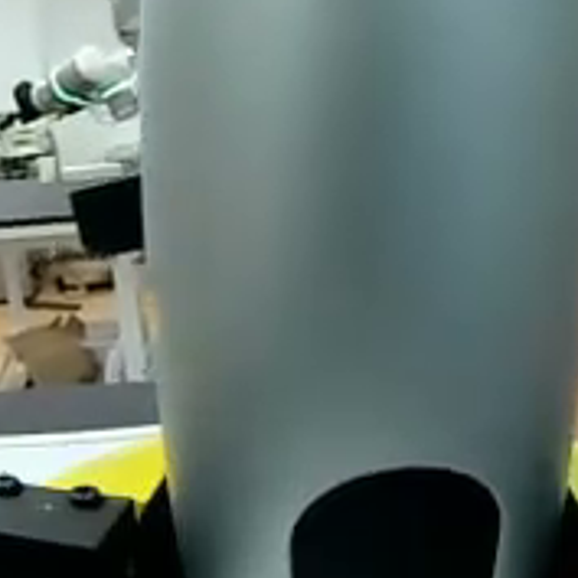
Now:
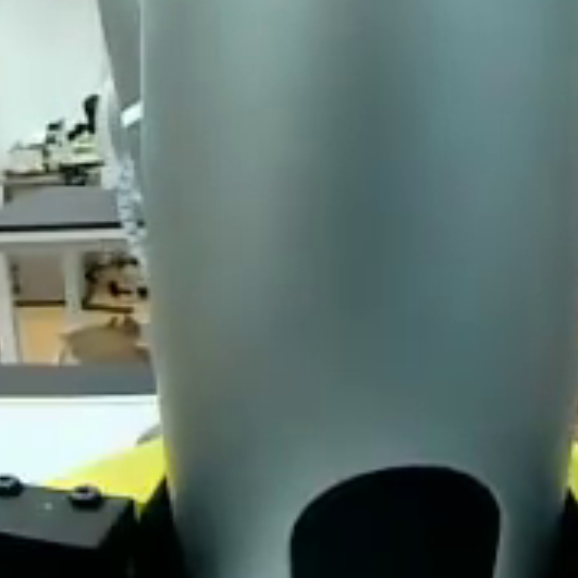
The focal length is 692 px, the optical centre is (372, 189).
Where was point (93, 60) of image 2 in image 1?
[32, 48]
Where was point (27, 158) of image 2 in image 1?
out of view
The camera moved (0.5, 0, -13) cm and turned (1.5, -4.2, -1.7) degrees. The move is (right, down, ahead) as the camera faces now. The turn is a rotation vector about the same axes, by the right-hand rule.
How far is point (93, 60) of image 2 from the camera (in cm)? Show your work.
Same point in image 1: (32, 48)
Lens distortion: too large to triangulate
Depth by eye ~ 487.4 cm
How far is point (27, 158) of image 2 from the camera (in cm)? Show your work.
Same point in image 1: out of view, so can't triangulate
Depth by eye ~ 383.2 cm
